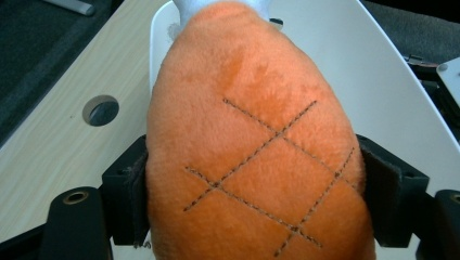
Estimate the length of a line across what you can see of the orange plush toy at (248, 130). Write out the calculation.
Actual size ≈ 6.4 cm
Opposite edges: (148, 130), (352, 130)
Size in the image = 352 - 148 = 204 px
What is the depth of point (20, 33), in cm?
118.7
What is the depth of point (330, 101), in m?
0.07
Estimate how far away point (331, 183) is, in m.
0.07
